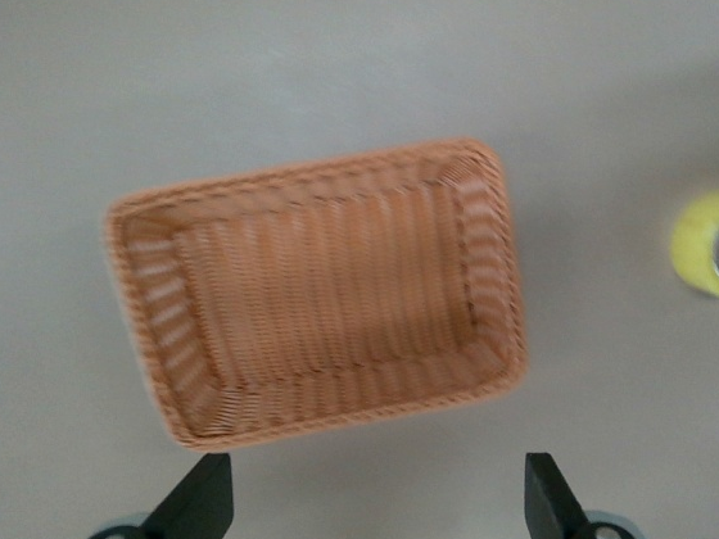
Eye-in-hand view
<question>I'm teleoperating. How do I nudge the gripper in its own frame to get to the basket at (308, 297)? Report lengths in mm.</question>
<answer>Should be 93 millimetres left, 12 millimetres up and 340 millimetres forward.</answer>
